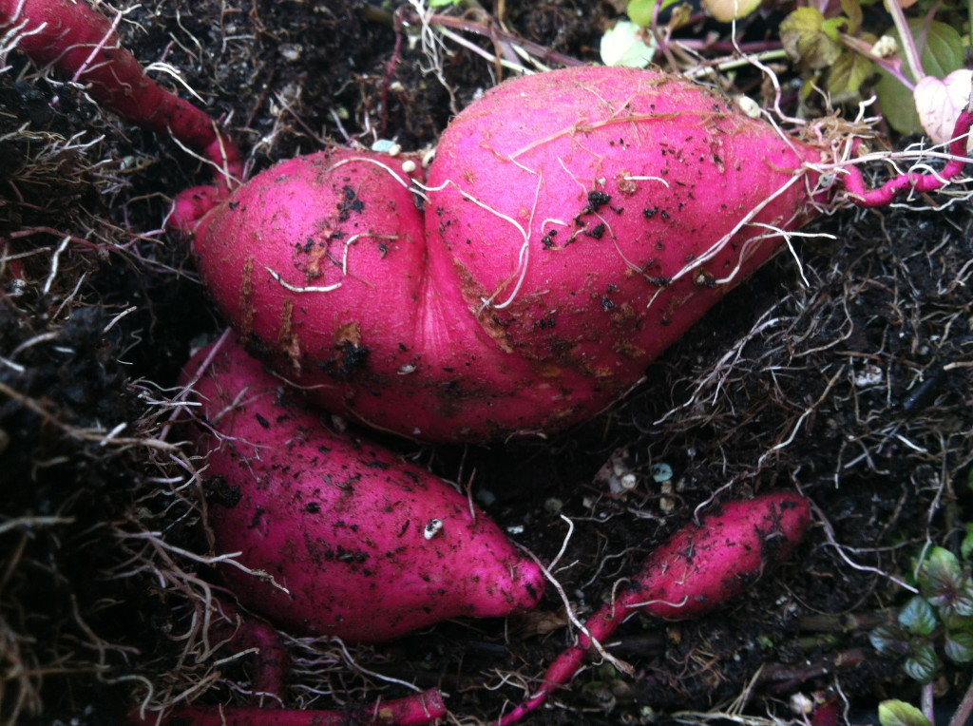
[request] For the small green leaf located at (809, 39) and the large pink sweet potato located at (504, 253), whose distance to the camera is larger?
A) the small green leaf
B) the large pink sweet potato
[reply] A
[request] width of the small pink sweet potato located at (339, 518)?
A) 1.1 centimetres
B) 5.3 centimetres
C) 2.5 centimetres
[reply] B
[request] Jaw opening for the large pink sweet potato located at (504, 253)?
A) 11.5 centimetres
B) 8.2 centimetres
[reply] B
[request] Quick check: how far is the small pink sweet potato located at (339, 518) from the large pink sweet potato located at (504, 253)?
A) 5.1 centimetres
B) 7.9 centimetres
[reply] B
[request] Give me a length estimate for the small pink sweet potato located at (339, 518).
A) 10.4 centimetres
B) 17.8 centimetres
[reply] A
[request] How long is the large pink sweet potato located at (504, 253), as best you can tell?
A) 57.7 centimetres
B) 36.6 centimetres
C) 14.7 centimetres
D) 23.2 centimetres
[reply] C
